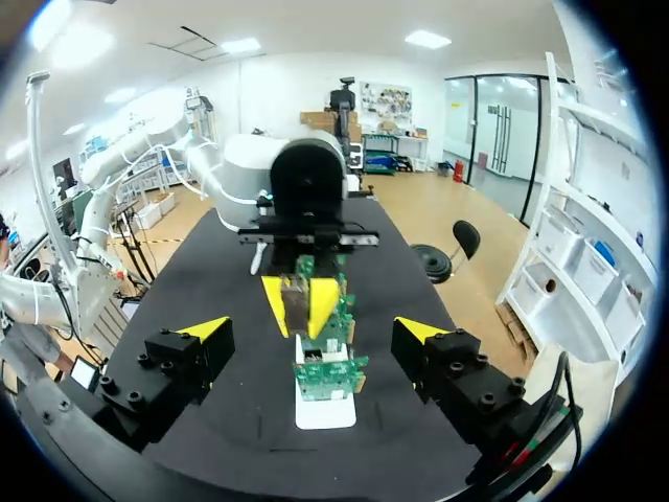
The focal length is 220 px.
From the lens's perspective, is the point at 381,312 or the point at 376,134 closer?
the point at 381,312

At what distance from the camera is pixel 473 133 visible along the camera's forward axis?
3025mm

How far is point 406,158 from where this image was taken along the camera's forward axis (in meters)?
3.71

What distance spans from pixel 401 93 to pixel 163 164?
5.02 m

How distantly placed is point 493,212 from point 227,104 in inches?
184.72

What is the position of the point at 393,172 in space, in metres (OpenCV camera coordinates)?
(1.278, -1.262, 3.594)

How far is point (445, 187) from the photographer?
3.18 meters

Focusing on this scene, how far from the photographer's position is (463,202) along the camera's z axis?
268.2cm

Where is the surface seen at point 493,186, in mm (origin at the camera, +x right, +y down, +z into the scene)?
(3066, -1013, 2924)

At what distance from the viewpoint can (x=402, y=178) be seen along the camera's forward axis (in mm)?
3463

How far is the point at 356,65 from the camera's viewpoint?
290.3 centimetres

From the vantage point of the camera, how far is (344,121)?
6.787 feet

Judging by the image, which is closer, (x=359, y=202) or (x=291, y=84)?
(x=359, y=202)

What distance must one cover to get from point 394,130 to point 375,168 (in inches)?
37.16

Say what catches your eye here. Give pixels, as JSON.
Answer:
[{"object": "module", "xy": [299, 305]}]

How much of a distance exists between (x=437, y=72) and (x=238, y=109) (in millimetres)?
3927

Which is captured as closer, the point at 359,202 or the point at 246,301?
the point at 246,301

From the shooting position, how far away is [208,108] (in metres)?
3.09
